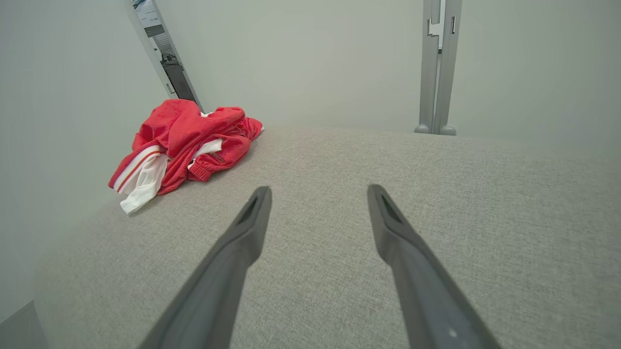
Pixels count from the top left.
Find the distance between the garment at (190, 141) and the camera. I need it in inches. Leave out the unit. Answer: 14.4
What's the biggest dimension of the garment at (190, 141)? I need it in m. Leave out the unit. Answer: 0.235
